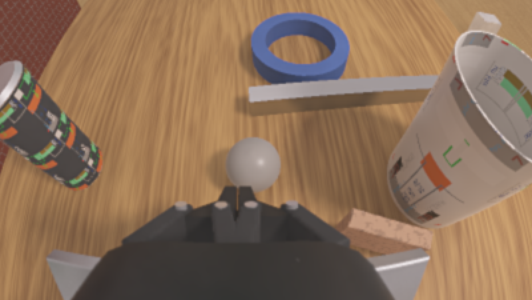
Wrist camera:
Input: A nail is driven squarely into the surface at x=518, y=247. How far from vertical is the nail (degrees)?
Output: 0
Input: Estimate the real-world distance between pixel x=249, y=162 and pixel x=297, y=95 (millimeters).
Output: 85
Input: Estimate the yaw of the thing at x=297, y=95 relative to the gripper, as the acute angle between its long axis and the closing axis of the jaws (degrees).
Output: 3
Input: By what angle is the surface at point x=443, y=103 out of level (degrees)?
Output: 89
